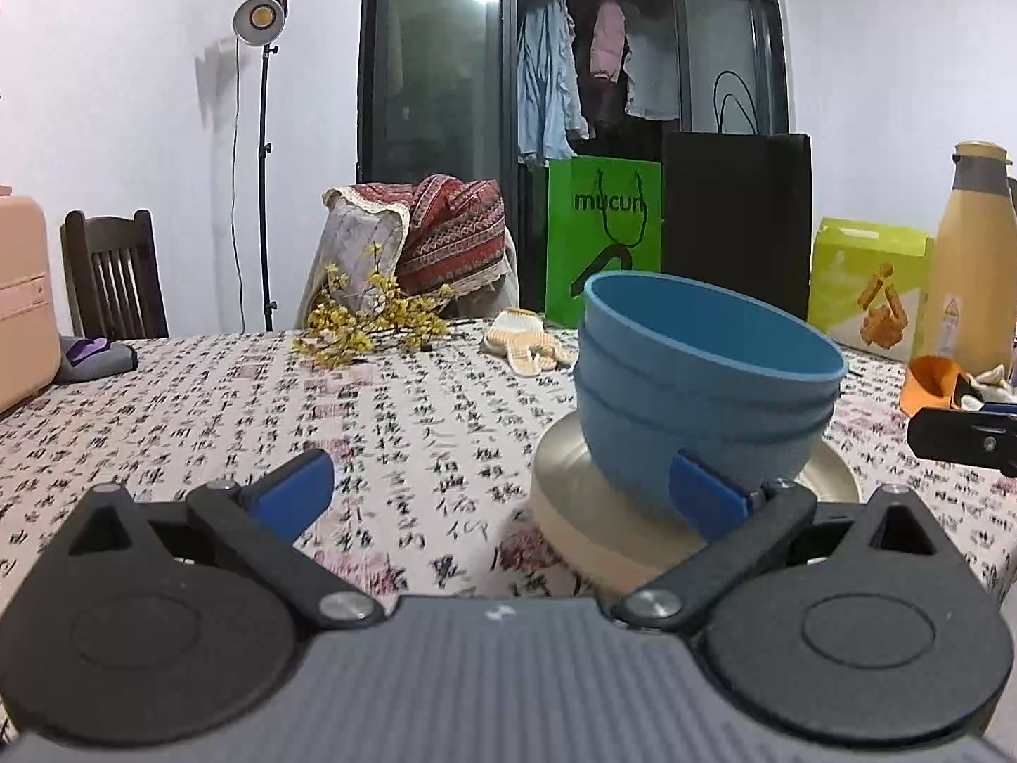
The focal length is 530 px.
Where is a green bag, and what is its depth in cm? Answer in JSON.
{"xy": [606, 202], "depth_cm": 81.9}
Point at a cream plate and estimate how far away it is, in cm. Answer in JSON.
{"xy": [610, 520], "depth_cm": 27.8}
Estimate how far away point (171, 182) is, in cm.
139.9
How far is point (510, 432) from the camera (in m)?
0.448
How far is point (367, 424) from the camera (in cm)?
46.2
